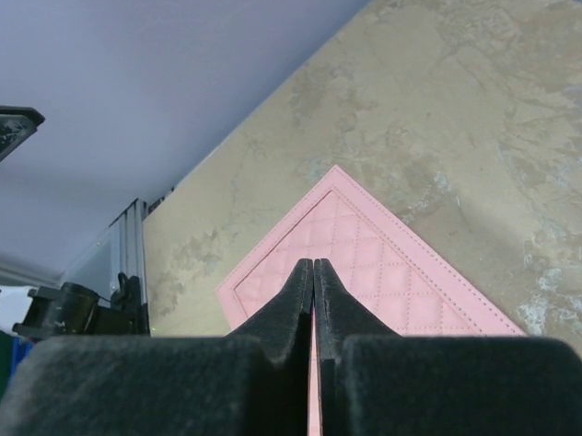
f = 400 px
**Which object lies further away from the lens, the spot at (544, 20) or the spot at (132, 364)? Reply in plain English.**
The spot at (544, 20) lies farther out.

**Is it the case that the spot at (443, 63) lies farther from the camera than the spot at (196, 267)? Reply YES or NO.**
NO

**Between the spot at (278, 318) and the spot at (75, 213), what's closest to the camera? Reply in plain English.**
It's the spot at (278, 318).

